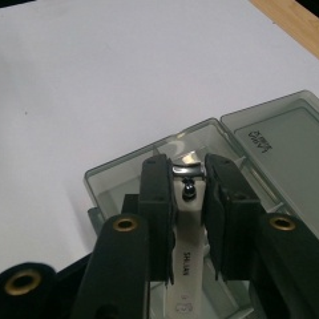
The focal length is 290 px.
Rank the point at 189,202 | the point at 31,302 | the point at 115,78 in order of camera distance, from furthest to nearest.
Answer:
the point at 115,78 > the point at 189,202 > the point at 31,302

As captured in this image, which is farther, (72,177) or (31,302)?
(72,177)

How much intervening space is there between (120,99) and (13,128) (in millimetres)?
118

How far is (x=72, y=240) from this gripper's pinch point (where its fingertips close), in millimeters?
171

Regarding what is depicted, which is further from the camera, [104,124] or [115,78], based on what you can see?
[115,78]

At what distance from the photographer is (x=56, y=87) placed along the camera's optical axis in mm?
339

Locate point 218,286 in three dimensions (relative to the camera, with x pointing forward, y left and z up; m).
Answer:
(0.227, -0.047, -0.100)

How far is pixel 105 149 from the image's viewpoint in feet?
0.97

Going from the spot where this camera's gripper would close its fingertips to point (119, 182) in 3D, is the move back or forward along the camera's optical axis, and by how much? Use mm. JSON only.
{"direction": "forward", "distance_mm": 157}

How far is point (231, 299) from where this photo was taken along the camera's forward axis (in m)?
0.22

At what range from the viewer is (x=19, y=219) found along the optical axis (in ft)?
0.84

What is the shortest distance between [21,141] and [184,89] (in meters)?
0.19

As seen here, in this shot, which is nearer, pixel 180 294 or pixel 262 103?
pixel 180 294

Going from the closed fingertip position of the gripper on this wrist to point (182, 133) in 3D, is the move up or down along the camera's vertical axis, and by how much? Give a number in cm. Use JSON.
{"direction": "up", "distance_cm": 3.0}

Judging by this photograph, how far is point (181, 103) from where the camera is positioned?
1.087ft

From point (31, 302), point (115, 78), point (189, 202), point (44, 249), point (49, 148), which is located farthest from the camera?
point (115, 78)

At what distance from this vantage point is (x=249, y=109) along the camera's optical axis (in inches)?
11.65

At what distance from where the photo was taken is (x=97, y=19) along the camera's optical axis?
40.8 cm

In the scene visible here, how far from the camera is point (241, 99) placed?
337 millimetres

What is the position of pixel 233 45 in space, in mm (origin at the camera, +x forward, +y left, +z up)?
(387, -99, 153)

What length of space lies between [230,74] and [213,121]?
0.12 m

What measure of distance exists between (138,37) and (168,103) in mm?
122

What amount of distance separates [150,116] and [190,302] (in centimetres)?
24.4

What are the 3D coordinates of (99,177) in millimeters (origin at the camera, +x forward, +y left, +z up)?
(241, 50, -15)

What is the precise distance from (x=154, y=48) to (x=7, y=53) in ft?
0.62

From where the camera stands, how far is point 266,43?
391 millimetres

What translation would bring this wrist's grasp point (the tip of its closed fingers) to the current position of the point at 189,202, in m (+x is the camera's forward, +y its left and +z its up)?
(-0.028, 0.000, -0.006)
